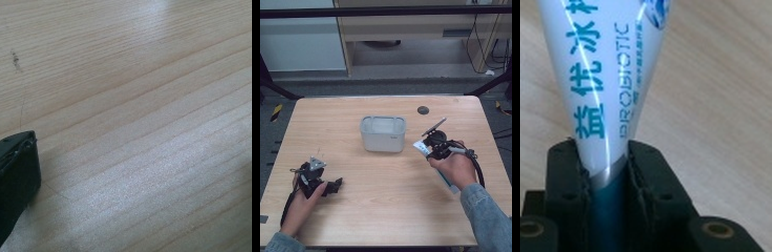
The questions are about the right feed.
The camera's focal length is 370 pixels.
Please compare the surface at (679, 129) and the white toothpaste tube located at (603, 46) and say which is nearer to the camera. the white toothpaste tube located at (603, 46)
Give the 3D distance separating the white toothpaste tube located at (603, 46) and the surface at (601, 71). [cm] 0.6 cm
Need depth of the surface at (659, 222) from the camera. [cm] 7.6 cm
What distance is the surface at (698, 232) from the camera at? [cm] 7.2 cm
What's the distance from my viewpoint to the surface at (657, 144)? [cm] 18.5 cm
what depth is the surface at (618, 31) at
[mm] 86 mm
